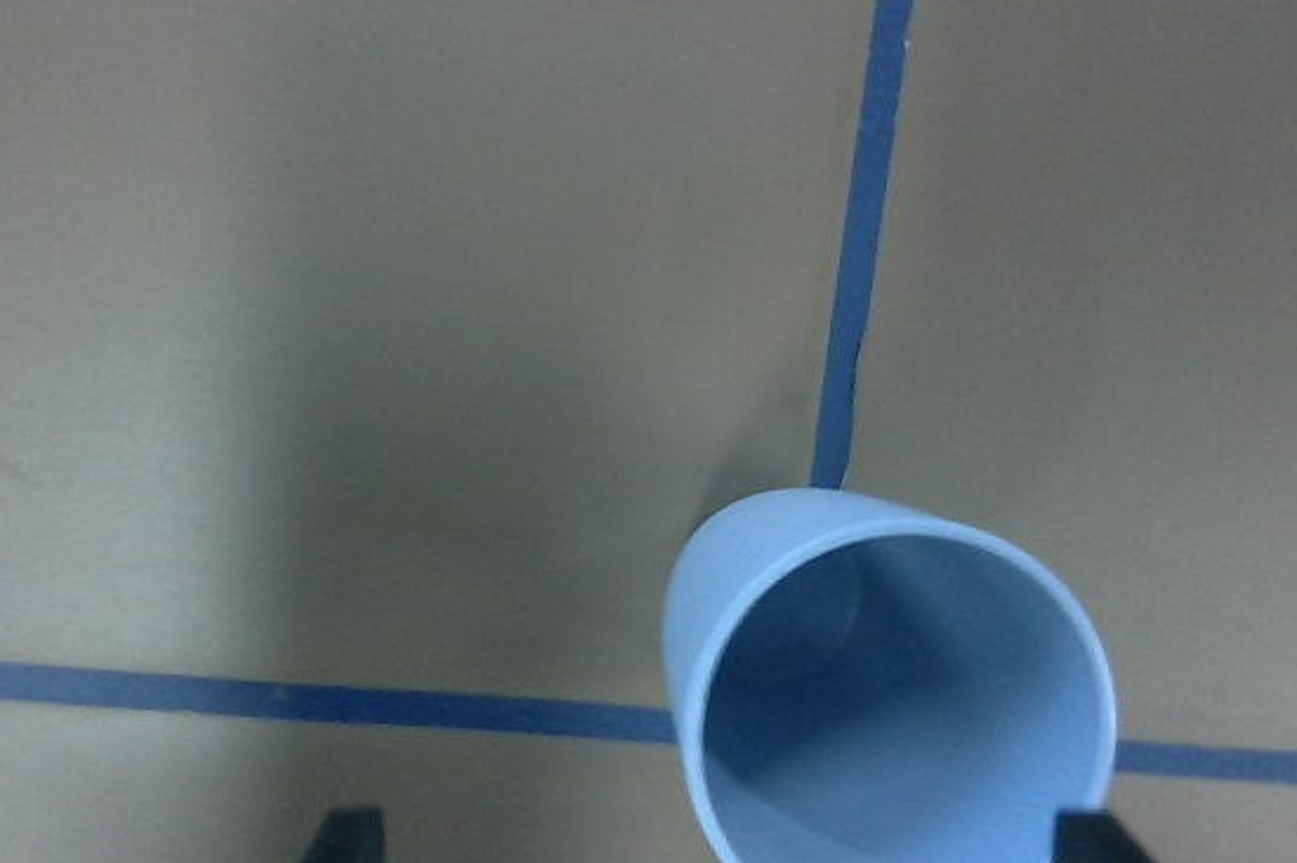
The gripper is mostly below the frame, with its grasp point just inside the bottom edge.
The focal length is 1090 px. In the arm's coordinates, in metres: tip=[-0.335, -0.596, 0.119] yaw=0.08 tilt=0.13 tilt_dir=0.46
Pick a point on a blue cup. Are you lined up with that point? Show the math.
Blue cup: at (892, 694)
Spot straight below the gripper: (674, 758)
Error right in the picture ≈ 0.070 m
Error up in the picture ≈ -0.017 m (measured parallel to the ground, though from here the point appears above the landing spot)
Picture right, in the arm's axes = (cos(yaw), sin(yaw)) = (cos(0.08), sin(0.08)) = (0.997, 0.080)
Picture up, in the arm's axes = (-sin(yaw), cos(yaw)) = (-0.080, 0.997)
Move = error right × picture right + error up × picture up = 0.070 × (0.997, 0.080) + (-0.017) × (-0.080, 0.997) = (0.071, -0.011) m
New position = tip + move = (-0.335, -0.596) + (0.071, -0.011) = (-0.264, -0.607) m
Distance to move = √(0.071² + (-0.011)²) = 0.072 m
Lined up (within 0.02 m)? 0.072 ≥ 0.02, so no
